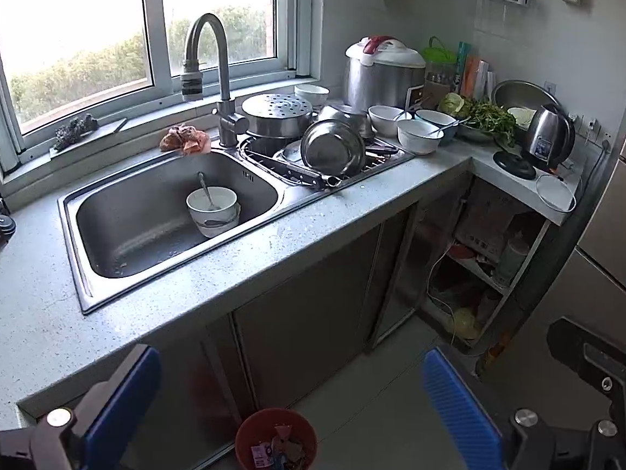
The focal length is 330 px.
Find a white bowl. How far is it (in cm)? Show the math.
Pixel: (208, 213)
Edge pixels: (187, 207), (236, 202)
Apparent size = √((236 − 187)² + (207 − 202)²) = 49 px
True size ≈ 12.2 cm
Distance = focal length × true size ÷ apparent size = 330 × 12.2 ÷ 49 = 82.2 cm
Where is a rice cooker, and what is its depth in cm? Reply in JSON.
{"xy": [385, 69], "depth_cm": 83.3}
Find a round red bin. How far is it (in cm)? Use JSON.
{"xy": [276, 445], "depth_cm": 88.0}
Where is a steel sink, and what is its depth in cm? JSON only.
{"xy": [132, 233], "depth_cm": 80.6}
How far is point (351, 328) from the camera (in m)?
0.955
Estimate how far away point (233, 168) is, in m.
0.788
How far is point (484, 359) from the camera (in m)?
1.074
